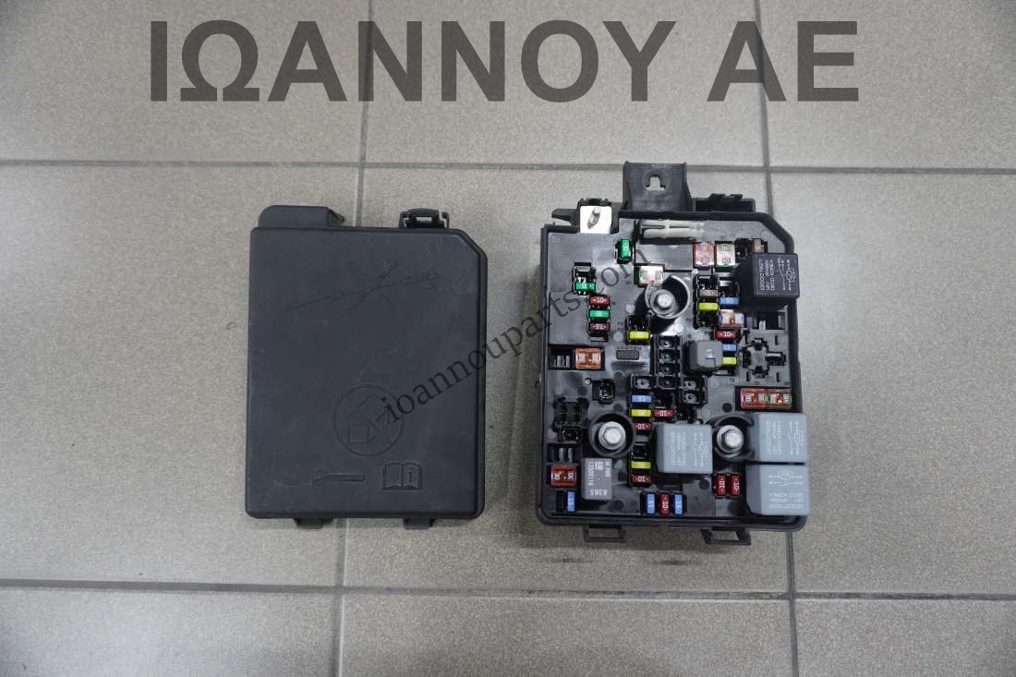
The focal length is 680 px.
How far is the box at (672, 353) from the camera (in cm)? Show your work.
Edges: (672, 162), (672, 525)
Physical size ~ 23.2 cm
Size in pixels = 525 - 162 = 363 px
Depth = focal length * physical size / size in pixels = 680 * 23.2 / 363 = 43.5 cm
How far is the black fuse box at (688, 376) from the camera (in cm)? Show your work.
Edges: (671, 164), (671, 525)
Physical size ~ 23.1 cm
Size in pixels = 525 - 164 = 361 px
Depth = focal length * physical size / size in pixels = 680 * 23.1 / 361 = 43.5 cm
